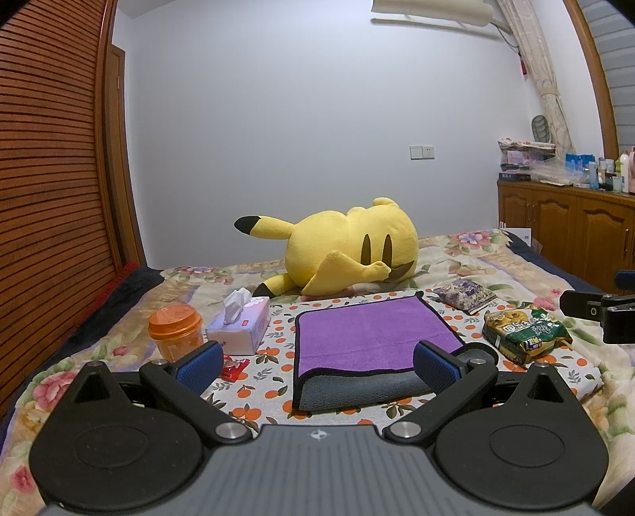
The surface at (x=386, y=398) appears at a camera distance of 1.2 ft.
The estimated depth of the surface at (x=475, y=177) from the camera is 5.9 ft.
From where the picture was taken, the surface at (x=130, y=158) is about 5.5 ft away.
distance from the surface at (x=223, y=212) to the surface at (x=125, y=313) is roughly 4.1 ft
